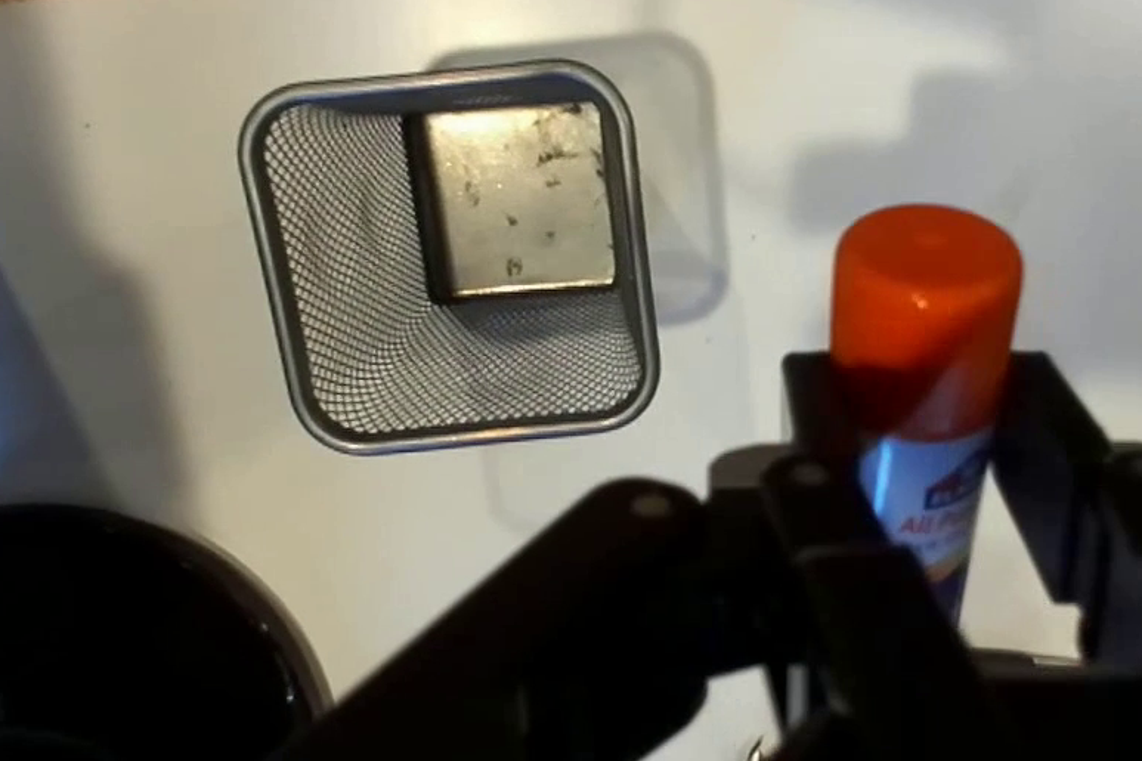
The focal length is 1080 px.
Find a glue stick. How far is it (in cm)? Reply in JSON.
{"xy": [925, 284], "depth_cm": 14.5}
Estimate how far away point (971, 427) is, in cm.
15.8
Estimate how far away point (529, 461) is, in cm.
41.4
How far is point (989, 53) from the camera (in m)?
0.380
